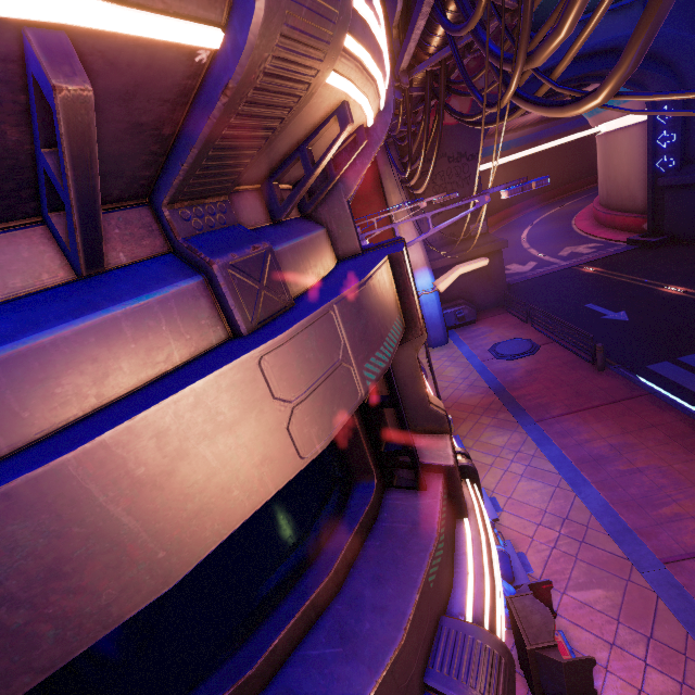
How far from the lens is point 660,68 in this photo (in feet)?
65.3

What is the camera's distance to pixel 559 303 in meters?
19.9

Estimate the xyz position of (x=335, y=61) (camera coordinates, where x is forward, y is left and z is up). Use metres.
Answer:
(1.45, 0.05, 1.19)

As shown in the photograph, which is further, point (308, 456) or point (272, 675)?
point (272, 675)

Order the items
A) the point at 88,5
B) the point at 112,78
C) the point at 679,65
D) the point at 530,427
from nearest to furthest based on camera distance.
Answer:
the point at 88,5
the point at 112,78
the point at 530,427
the point at 679,65

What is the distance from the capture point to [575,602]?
6797mm

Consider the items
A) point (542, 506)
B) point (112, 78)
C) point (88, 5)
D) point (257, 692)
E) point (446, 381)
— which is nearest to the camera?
point (88, 5)

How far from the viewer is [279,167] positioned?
230 centimetres

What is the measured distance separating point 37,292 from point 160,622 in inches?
76.5

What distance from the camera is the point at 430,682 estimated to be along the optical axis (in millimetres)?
2598

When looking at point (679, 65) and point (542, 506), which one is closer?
point (542, 506)

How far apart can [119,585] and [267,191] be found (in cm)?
225

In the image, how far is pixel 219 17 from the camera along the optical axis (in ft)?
3.45

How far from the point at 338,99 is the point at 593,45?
24.7 m

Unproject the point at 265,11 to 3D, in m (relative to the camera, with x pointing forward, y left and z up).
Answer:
(1.04, 0.24, 1.00)

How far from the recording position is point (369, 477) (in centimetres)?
333

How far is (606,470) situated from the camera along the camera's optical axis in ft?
30.1

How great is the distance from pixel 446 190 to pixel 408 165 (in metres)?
9.71

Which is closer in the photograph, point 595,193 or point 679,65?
point 679,65

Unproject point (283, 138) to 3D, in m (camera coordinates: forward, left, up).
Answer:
(1.97, 0.36, 1.19)

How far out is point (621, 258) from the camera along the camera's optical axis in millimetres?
23359

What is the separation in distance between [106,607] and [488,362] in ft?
54.3

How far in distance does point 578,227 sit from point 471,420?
31810 mm
